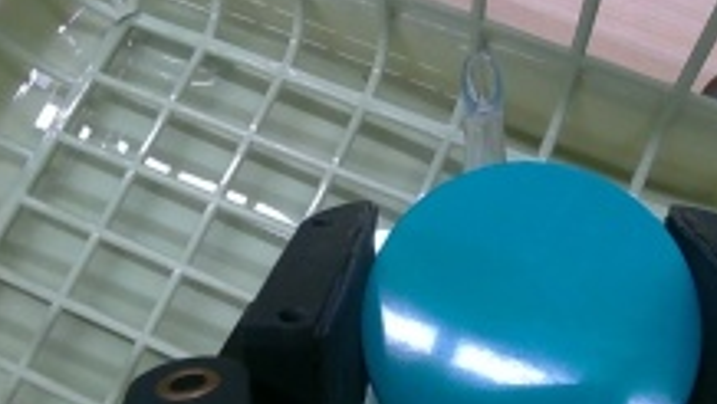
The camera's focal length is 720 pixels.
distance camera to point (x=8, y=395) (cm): 22.6
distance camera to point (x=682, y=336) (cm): 7.3
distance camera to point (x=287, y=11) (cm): 23.7
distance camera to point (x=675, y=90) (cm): 18.3
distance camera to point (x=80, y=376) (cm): 22.9
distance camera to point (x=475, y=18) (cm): 19.5
